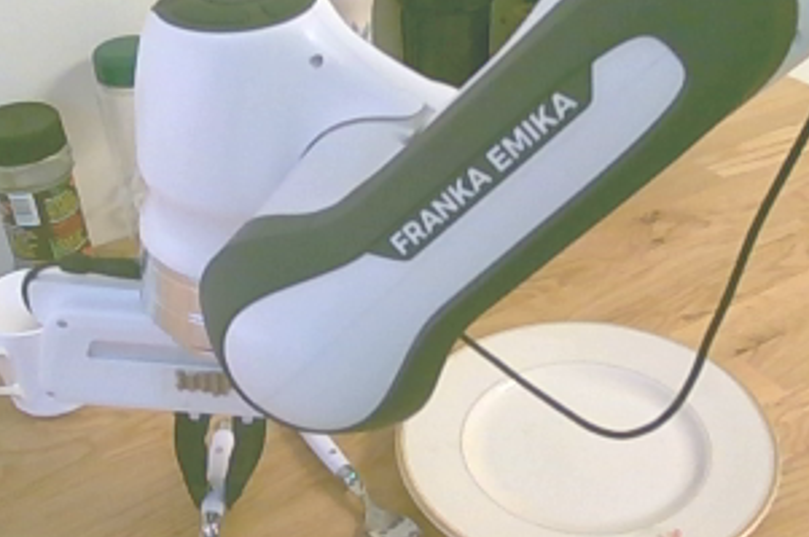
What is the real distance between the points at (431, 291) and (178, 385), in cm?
26.2
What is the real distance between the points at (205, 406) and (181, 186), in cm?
16.9
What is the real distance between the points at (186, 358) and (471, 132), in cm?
29.2
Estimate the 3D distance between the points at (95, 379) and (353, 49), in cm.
24.8
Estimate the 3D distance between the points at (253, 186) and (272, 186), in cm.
0.9
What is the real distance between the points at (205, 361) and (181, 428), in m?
0.064
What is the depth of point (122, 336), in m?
0.559
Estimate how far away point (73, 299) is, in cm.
54.7
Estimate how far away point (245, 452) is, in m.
0.636
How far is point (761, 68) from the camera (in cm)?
31.5
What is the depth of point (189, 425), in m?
0.618
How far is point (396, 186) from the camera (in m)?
0.353
